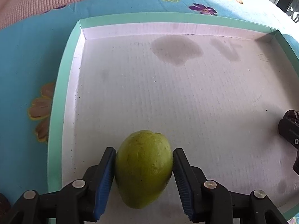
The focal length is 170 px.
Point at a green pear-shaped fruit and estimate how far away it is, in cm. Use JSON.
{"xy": [143, 172], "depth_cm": 9.3}
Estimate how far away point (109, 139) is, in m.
0.139
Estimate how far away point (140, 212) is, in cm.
11.3
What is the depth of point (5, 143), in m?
0.134
